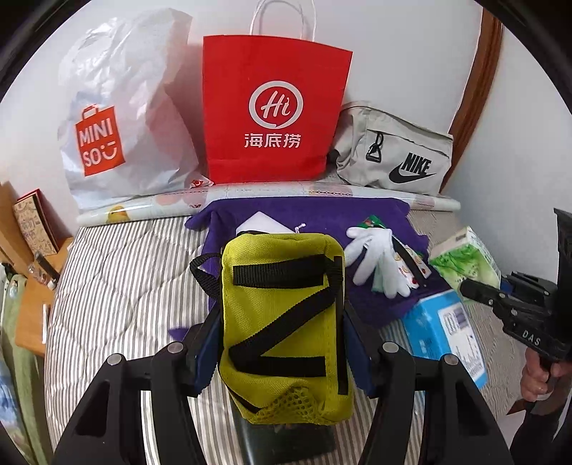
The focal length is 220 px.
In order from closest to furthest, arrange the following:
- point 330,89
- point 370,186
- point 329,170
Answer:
point 330,89 → point 370,186 → point 329,170

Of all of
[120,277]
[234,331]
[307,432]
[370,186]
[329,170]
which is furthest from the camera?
[329,170]

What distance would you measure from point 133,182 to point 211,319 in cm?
29.3

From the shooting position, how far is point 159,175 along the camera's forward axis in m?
0.290

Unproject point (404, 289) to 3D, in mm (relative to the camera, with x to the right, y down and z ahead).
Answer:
(172, 58, 272)

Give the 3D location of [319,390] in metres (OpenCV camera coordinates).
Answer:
(0.018, 0.069, 0.089)

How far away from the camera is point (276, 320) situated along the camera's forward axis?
0.336 ft

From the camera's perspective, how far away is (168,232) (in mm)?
311

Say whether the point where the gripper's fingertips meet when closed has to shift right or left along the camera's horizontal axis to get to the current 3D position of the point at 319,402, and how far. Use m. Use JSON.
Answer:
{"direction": "right", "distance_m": 0.018}

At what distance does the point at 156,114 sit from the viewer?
0.221 metres

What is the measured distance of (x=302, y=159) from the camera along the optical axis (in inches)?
15.10

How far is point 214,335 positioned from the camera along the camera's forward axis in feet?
0.296

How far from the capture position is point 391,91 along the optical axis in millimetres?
390

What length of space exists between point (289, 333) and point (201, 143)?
372 mm

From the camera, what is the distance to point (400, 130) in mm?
358

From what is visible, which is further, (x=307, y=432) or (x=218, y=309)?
(x=307, y=432)

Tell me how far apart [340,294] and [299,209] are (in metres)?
0.248

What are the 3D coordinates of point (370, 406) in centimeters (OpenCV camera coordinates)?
(10.4, 18.8, 19.5)

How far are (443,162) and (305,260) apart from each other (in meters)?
0.523

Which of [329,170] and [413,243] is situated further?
[329,170]

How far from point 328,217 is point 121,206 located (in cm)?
34.4

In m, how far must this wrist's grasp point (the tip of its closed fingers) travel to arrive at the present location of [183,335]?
0.136

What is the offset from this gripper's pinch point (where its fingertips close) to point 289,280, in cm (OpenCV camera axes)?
(0.4, -1.7, -1.5)

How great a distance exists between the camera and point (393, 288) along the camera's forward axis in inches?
10.61

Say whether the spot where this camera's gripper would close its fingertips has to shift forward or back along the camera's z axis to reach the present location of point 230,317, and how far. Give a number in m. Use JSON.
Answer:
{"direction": "back", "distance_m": 0.028}

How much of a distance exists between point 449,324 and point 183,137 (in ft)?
1.556
